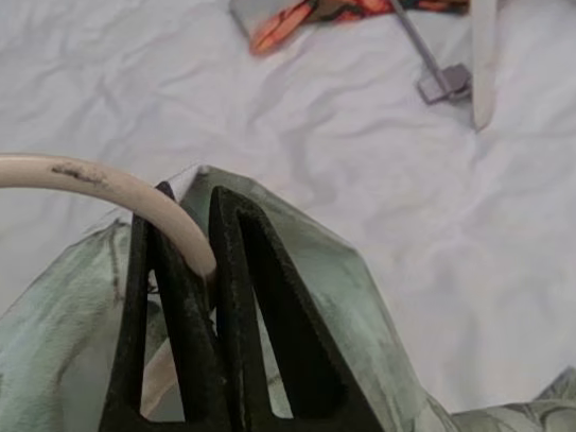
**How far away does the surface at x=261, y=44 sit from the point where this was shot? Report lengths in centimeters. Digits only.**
76.0

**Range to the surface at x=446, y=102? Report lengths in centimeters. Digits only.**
74.4

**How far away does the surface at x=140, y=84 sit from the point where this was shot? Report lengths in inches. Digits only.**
28.6

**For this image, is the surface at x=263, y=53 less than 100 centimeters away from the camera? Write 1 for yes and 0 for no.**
1

